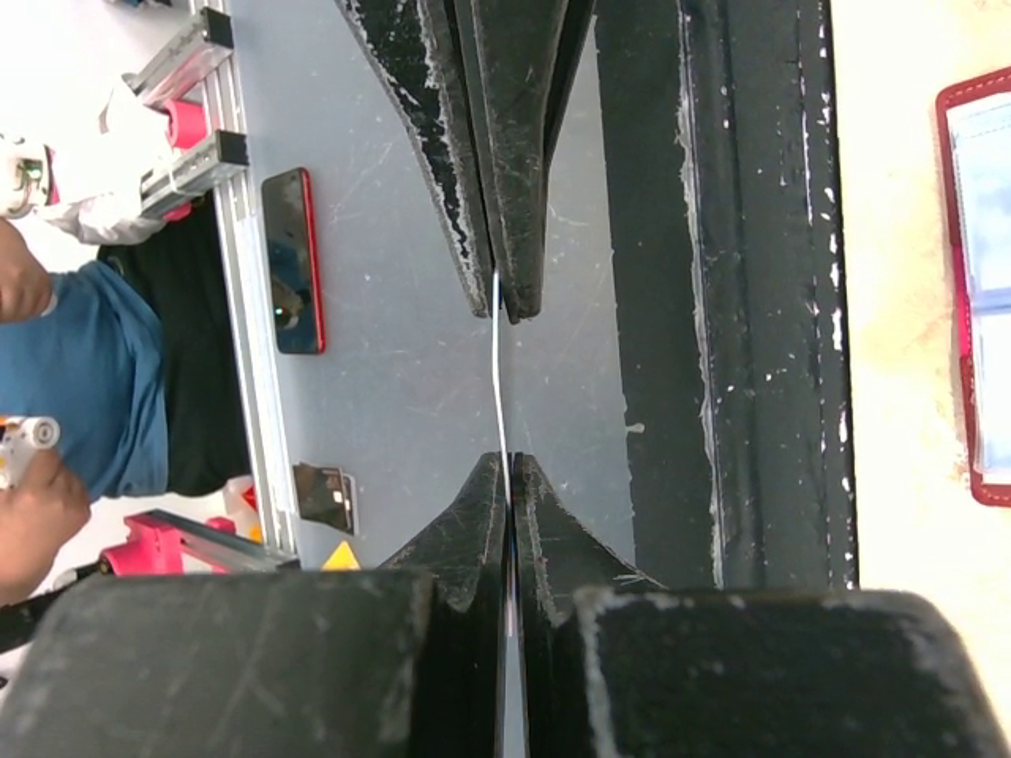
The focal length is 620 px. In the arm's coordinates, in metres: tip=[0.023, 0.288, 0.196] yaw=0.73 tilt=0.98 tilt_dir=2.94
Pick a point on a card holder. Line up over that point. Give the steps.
Card holder: pixel (973, 109)
Spot straight below the gripper: (780, 385)
Offset right in the image ≈ 0.066 m
Offset up in the image ≈ 0.106 m
Image right, in the arm's axes = (cos(yaw), sin(yaw)) = (cos(0.73), sin(0.73)) = (0.745, 0.667)
Image up, in the arm's axes = (-sin(yaw), cos(yaw)) = (-0.667, 0.745)
Move = offset right * image right + offset up * image up = 0.066 * (0.745, 0.667) + 0.106 * (-0.667, 0.745) = (-0.022, 0.123) m
Goal = tip + move = (0.023, 0.288) + (-0.022, 0.123) = (0.001, 0.411) m
Distance to move = sqrt((-0.022)^2 + 0.123^2) = 0.125 m
Lined up to begin with (within 0.02 m)? 0.125 >= 0.02, so no
